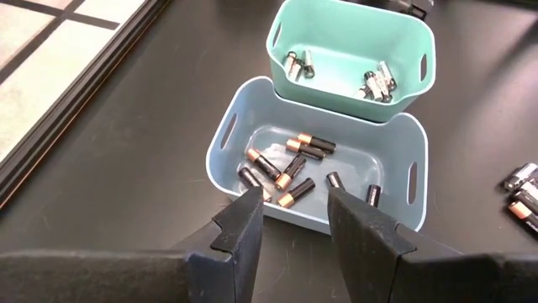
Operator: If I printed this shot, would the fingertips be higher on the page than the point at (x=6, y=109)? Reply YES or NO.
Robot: NO
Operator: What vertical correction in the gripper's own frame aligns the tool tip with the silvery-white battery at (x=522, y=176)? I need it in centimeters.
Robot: 8.2 cm down
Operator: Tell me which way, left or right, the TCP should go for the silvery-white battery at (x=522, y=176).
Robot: right
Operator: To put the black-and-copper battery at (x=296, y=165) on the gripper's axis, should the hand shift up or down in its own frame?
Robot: down
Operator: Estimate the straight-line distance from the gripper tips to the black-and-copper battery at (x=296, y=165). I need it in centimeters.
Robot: 21.4 cm
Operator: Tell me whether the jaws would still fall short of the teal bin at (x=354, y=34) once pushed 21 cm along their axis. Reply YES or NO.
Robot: YES
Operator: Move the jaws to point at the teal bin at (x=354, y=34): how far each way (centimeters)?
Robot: 11.2 cm to the right, then 8.5 cm up
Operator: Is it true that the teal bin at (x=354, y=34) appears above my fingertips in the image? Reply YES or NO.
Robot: YES
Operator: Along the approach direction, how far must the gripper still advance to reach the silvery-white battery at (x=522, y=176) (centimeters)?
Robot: 20.4 cm
